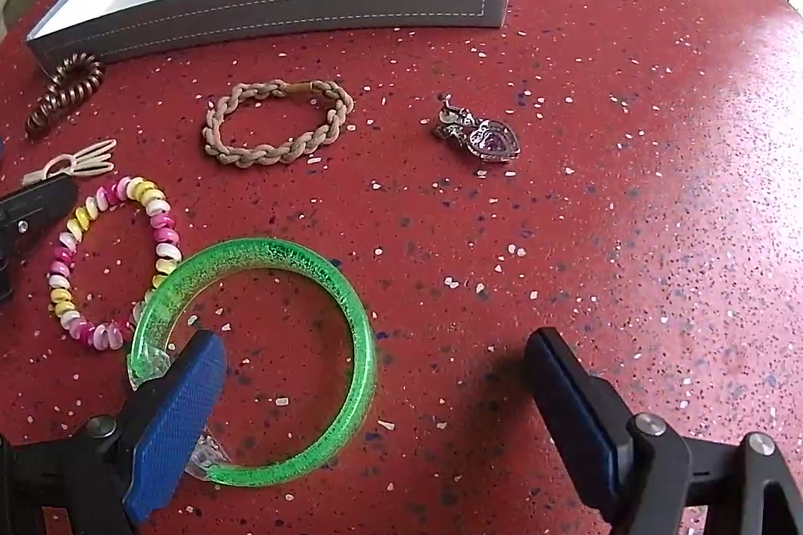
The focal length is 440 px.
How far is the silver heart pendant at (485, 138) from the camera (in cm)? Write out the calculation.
Real size ≈ 3.4 cm
Edges: (437, 113), (518, 155)
Size in the image = √((518 − 437)² + (155 − 113)²) = 91 px
Depth = focal length × real size / size in the image = 440 × 3.4 / 91 = 16.4 cm
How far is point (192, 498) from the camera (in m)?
0.104
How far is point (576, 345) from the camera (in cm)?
11.8
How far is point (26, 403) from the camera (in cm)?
12.0
